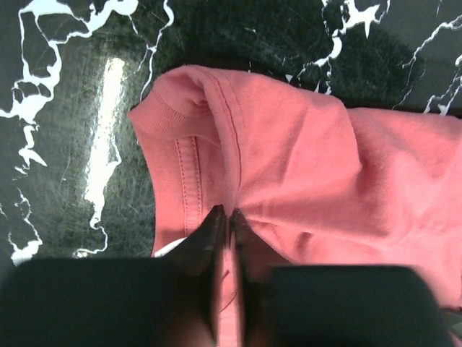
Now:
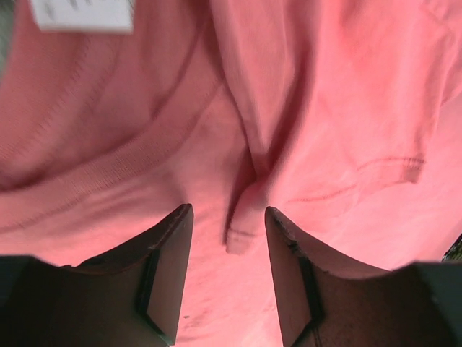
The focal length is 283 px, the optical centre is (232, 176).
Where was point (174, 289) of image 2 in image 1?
on the gripper
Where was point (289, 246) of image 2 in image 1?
on the gripper
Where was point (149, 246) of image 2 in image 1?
on the gripper
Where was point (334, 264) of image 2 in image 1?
on the gripper
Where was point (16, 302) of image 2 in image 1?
on the gripper
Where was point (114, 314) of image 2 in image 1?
on the gripper
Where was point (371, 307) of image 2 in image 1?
on the gripper
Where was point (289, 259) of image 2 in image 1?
on the gripper
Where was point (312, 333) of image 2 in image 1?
on the gripper
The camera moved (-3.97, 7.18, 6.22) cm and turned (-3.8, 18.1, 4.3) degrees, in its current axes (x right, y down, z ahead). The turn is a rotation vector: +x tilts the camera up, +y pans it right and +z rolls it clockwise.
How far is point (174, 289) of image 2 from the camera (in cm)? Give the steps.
Same point in image 1: it moves with the camera, so can't triangulate
Estimated depth ≈ 10.6 cm
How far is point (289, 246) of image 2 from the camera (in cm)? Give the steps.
Same point in image 1: it moves with the camera, so can't triangulate
Estimated depth ≈ 9.1 cm
